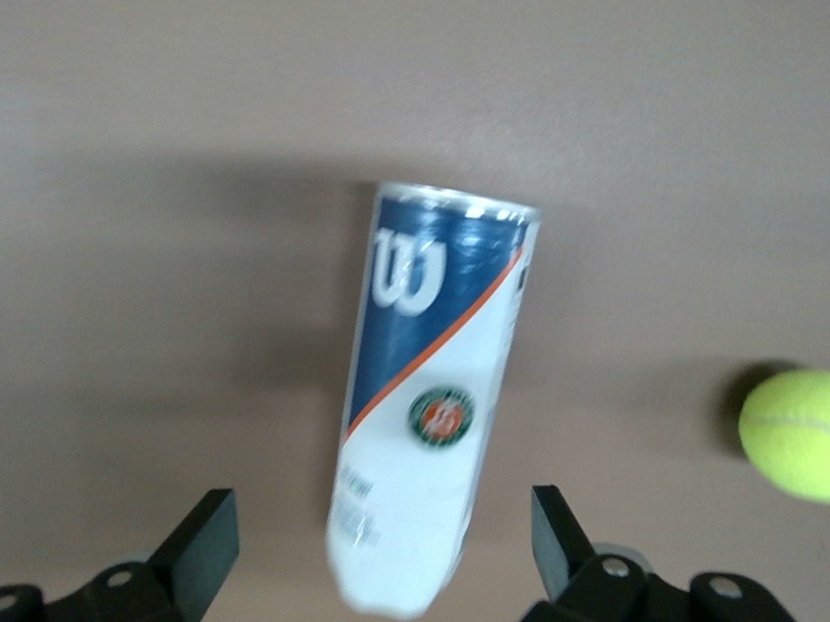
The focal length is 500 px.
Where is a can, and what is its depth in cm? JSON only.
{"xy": [429, 428], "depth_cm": 22.2}
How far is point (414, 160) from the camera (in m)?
0.261
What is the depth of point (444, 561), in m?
0.248
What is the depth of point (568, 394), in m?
0.296
